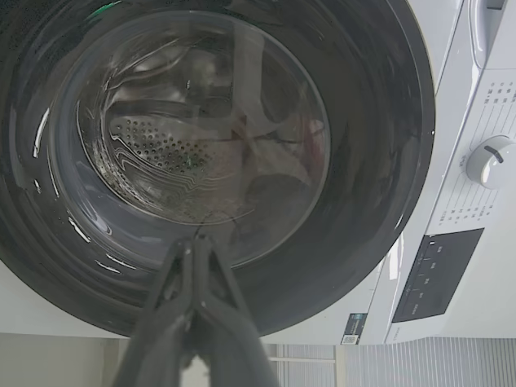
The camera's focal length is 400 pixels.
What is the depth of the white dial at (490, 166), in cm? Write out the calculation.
Real size ≈ 5.7 cm
Endpoints: (480, 184), (509, 138)
Size in pixels = √((509 - 480)² + (184 - 138)²) = 54 px
Distance = focal length · real size / size in pixels = 400 · 5.7 / 54 = 42.2 cm
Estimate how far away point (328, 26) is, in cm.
35.0
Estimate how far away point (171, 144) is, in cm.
49.7
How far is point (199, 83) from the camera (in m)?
0.449
